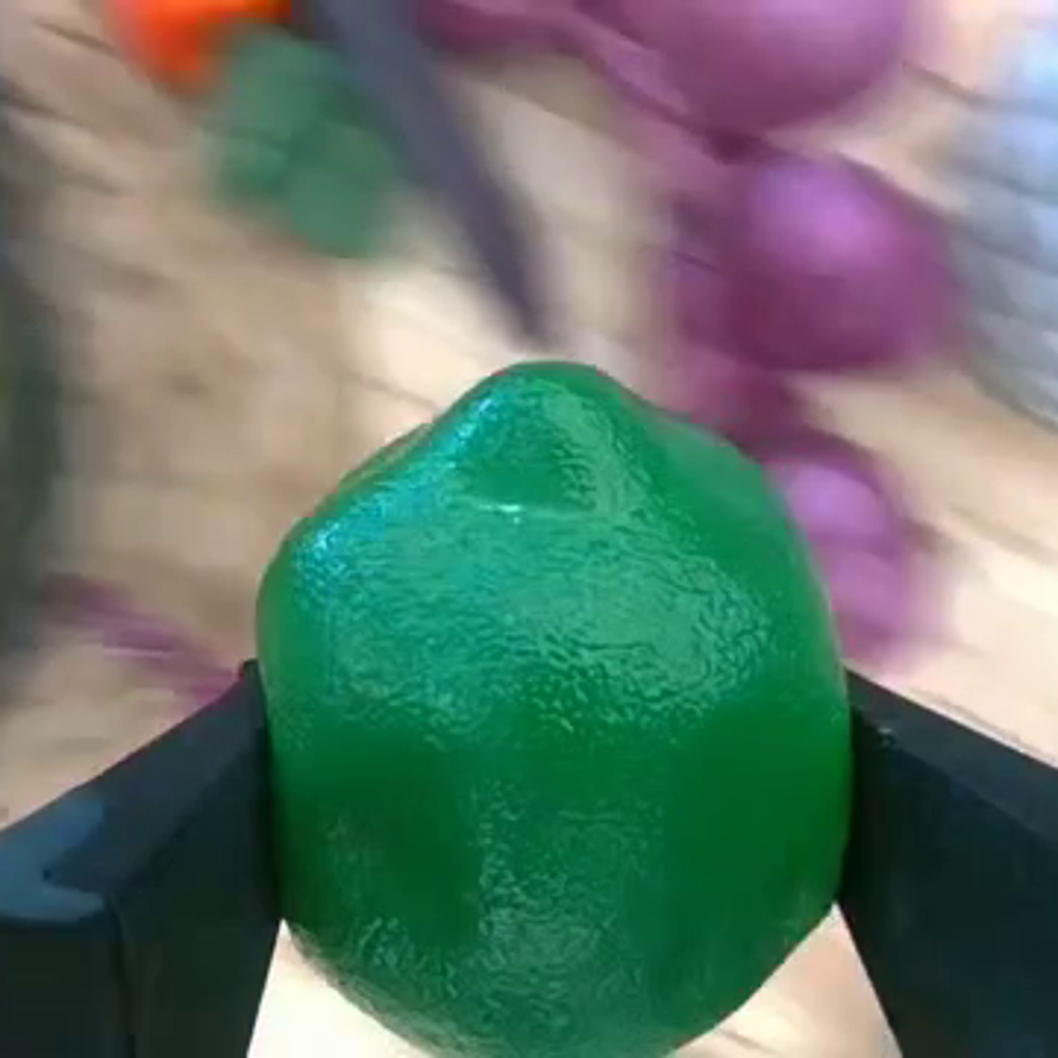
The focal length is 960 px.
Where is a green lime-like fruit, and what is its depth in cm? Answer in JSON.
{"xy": [553, 674], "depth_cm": 7.9}
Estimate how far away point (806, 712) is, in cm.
8.4
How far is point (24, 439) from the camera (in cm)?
24.8
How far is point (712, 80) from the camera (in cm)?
21.1
